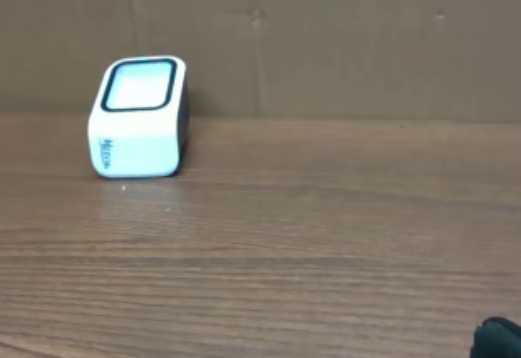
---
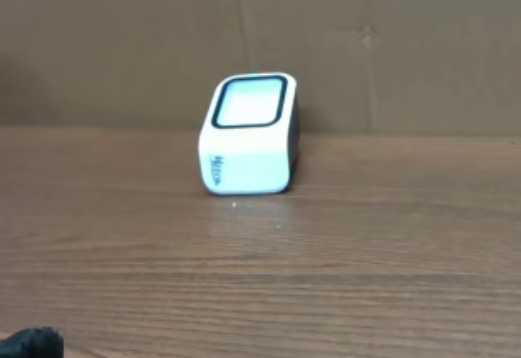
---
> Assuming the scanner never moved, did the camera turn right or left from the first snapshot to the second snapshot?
Left
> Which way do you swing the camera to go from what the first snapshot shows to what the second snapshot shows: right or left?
Left
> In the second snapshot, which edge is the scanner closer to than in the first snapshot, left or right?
Right
